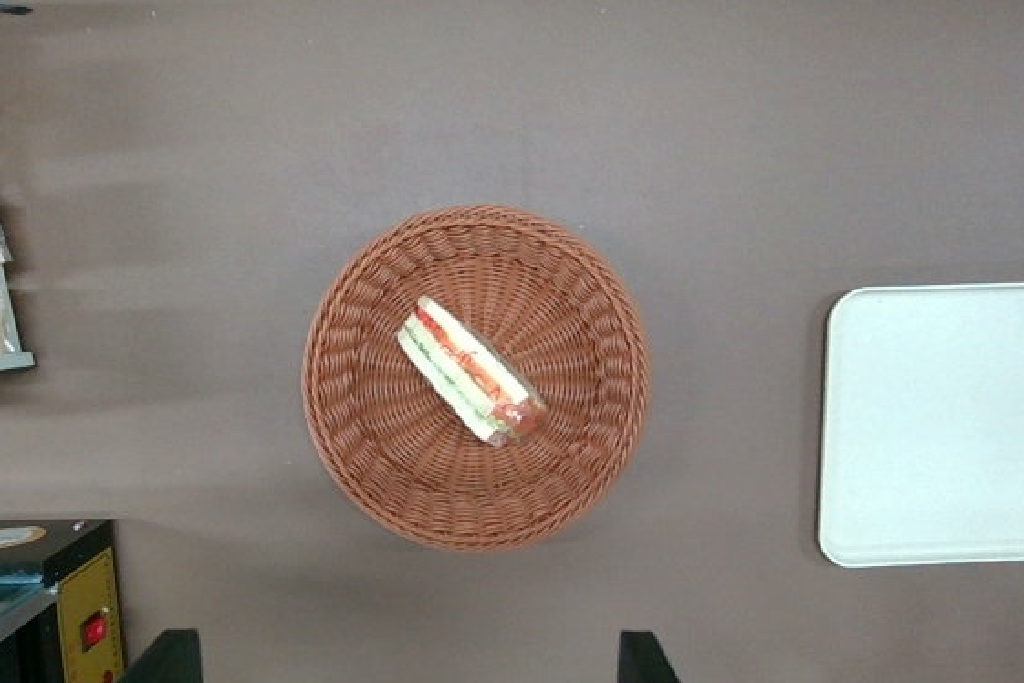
Prompt: Quick check: width of the round basket?
[1] 27.4 cm
[2] 15.5 cm
Response: 1

Prompt: Give me the range from the camera to the round basket.
[1] 211.4 cm
[2] 54.9 cm
[3] 107.8 cm
Response: 2

Prompt: Estimate the distance between the camera and the tray.
[1] 113.7 cm
[2] 63.2 cm
Response: 2

